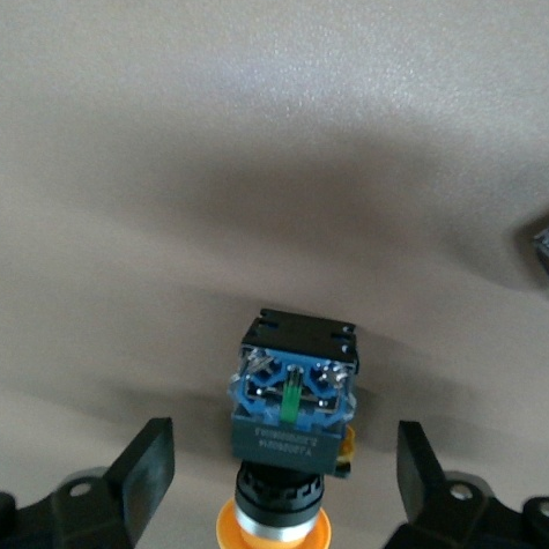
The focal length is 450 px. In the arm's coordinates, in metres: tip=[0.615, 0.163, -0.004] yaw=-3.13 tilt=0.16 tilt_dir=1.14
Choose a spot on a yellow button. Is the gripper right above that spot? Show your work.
Yellow button: pixel (290, 424)
Going straight down, the gripper lands at: (289, 436)
Gap right in the picture ~ 0.004 m
Gap up in the picture ~ 0.025 m
Picture right, in the arm's axes = (cos(yaw), sin(yaw)) = (cos(-3.13), sin(-3.13)) = (-1.000, -0.012)
Picture up, in the arm's axes = (-sin(yaw), cos(yaw)) = (0.012, -1.000)
Move = gap right * picture right + gap up * picture up = 0.004 * (-1.000, -0.012) + 0.025 * (0.012, -1.000) = (-0.004, -0.025) m
Goal = tip + move = (0.615, 0.163) + (-0.004, -0.025) = (0.611, 0.138) m
Distance to move = sqrt((-0.004)**2 + (-0.025)**2) = 0.025 m
Lined up (within 0.02 m)? 0.025 >= 0.02, so no
